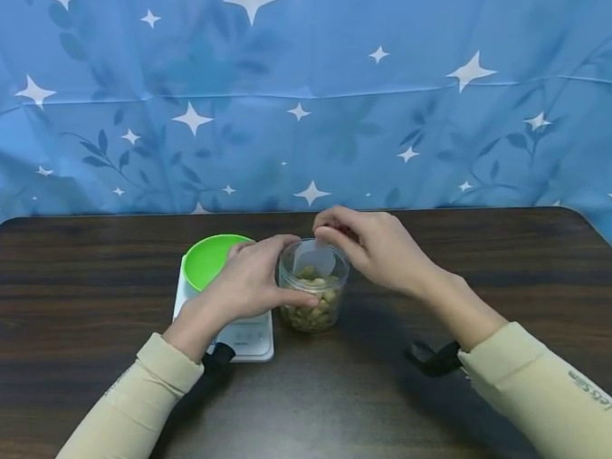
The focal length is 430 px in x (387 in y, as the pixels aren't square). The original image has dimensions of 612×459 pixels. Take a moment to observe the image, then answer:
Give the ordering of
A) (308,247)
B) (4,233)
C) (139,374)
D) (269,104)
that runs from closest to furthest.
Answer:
(139,374) → (308,247) → (269,104) → (4,233)

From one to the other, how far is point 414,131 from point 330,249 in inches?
10.19

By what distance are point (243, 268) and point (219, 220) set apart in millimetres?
309

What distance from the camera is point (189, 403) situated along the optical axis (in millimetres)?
505

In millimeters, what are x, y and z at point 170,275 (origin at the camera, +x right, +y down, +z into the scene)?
(-210, 82, 648)

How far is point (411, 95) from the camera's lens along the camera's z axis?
0.612 m

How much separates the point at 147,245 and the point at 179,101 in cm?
28.1

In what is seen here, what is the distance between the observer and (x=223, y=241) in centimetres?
58.3

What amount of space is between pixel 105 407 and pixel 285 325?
267 millimetres

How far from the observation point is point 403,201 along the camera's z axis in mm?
784

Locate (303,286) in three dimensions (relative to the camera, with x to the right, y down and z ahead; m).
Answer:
(-0.006, 0.080, 0.562)

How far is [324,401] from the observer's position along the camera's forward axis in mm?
526

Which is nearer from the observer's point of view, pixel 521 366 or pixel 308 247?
pixel 521 366

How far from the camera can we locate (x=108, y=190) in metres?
0.721

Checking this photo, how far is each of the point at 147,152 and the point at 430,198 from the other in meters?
0.491

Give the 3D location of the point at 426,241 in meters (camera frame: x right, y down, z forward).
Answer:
(0.189, 0.019, 0.755)

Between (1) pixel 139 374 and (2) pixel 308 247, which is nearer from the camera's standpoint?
(1) pixel 139 374

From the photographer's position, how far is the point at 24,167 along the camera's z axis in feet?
1.971

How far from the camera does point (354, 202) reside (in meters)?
0.773

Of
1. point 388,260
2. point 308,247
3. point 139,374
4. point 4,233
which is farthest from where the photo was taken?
point 4,233

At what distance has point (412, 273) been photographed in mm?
456

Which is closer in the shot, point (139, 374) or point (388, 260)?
point (139, 374)

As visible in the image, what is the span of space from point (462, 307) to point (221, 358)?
256mm
